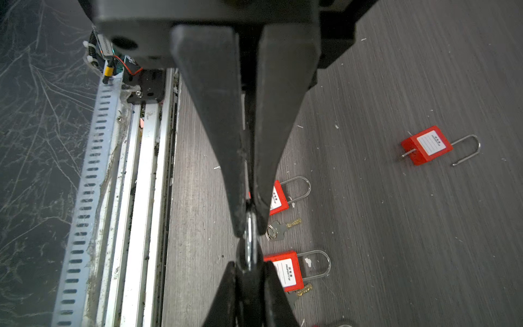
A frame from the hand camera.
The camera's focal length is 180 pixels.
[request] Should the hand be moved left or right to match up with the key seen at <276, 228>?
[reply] right
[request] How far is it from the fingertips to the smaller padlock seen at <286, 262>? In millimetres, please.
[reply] 152
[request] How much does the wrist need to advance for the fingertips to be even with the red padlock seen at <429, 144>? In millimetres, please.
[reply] 177
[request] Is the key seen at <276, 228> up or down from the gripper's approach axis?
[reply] down
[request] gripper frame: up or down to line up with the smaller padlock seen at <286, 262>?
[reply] down
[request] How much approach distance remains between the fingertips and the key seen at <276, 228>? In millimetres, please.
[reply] 127
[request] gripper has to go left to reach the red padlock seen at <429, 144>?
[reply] no
